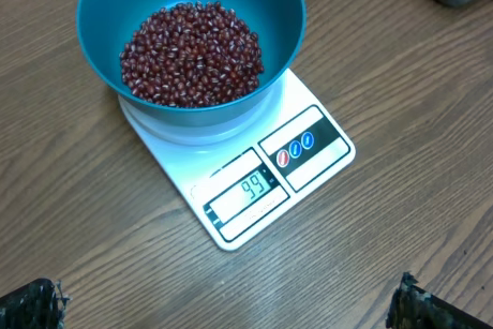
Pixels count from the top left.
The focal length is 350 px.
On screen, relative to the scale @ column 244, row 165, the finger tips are lower.
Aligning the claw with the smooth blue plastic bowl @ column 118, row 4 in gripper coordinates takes 9 centimeters left and 7 centimeters up.
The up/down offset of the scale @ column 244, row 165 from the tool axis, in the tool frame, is 5 centimeters down.
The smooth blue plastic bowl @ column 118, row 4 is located 28 centimeters from the end effector's fingertips.
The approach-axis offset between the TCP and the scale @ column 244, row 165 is 21 centimeters.
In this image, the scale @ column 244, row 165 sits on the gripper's right.
